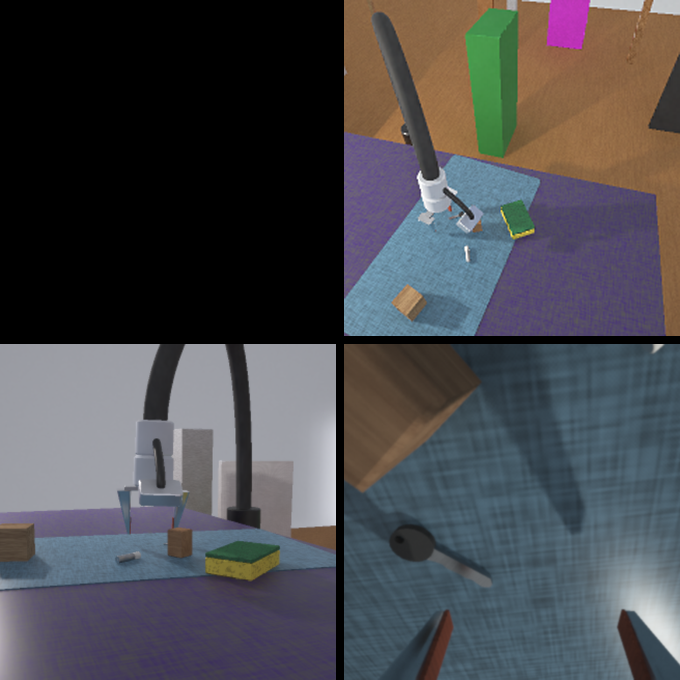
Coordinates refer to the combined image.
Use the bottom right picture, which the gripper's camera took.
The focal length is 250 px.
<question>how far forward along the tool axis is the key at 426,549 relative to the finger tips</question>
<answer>Around 1.3 centimeters.</answer>
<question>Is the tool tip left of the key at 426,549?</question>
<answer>No.</answer>
